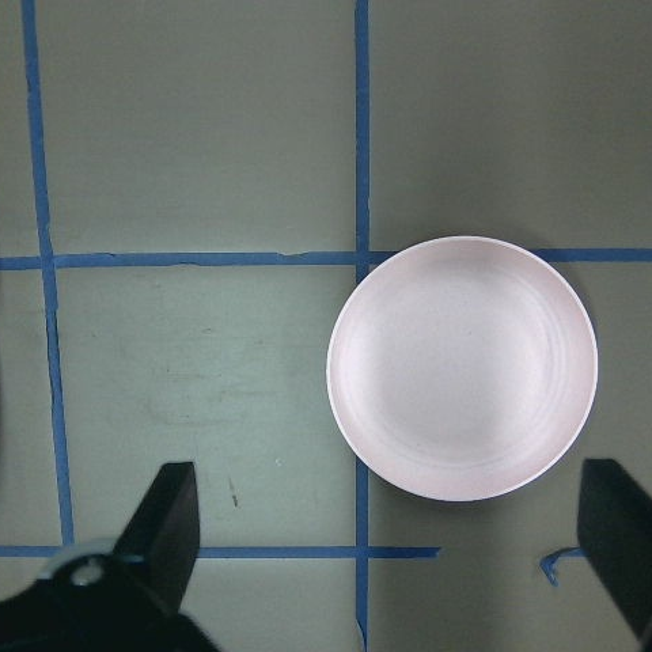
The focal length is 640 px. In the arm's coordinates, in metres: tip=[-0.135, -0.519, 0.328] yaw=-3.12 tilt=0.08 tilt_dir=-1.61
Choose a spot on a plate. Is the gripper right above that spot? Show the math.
Plate: pixel (463, 356)
Spot straight below the gripper: (364, 323)
Offset right in the picture: about 0.074 m
Offset up in the picture: about -0.028 m
Picture right, in the arm's axes = (cos(yaw), sin(yaw)) = (cos(-3.12), sin(-3.12)) = (-1.000, -0.022)
Picture up, in the arm's axes = (-sin(yaw), cos(yaw)) = (0.022, -1.000)
Move = offset right * picture right + offset up * picture up = 0.074 * (-1.000, -0.022) + (-0.028) * (0.022, -1.000) = (-0.075, 0.026) m
Target = tip + move = (-0.135, -0.519) + (-0.075, 0.026) = (-0.210, -0.493) m
Distance to move = sqrt((-0.075)^2 + 0.026^2) = 0.079 m
Lined up (within 0.02 m)? 0.079 >= 0.02, so no
